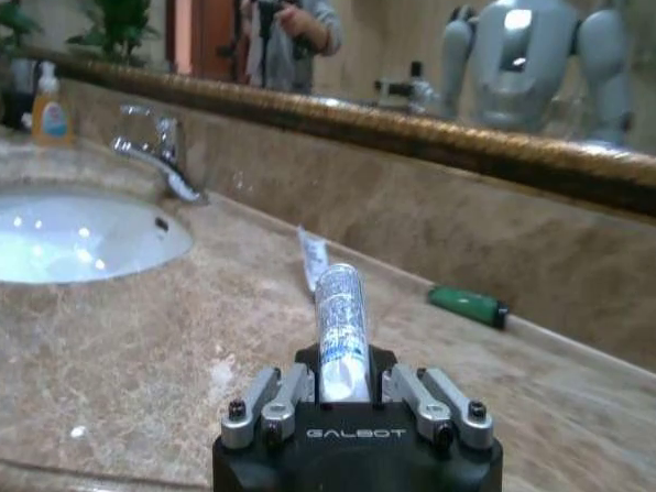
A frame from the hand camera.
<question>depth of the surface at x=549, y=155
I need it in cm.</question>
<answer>41.8 centimetres</answer>
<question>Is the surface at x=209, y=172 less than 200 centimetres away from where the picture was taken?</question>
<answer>yes</answer>
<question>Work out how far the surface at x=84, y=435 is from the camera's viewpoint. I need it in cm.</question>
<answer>24.2 centimetres</answer>
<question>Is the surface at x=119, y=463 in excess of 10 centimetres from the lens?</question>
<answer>yes</answer>
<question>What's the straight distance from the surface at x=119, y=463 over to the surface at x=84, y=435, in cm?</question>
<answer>3.6 centimetres</answer>
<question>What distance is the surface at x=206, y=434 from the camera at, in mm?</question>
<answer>262 millimetres</answer>
